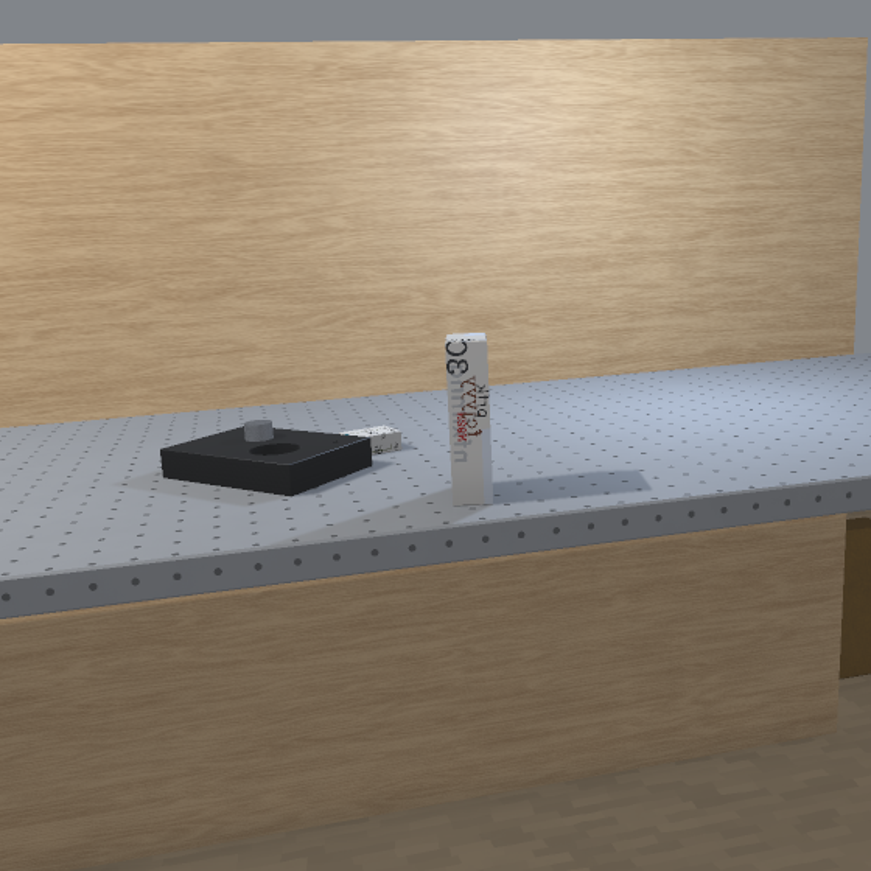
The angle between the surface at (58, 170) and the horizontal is 90 degrees.
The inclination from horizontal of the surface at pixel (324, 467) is 90 degrees.
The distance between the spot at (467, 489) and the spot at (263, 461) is 7.4 inches.
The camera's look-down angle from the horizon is 12 degrees.
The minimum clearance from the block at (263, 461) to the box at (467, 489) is 4.4 inches.
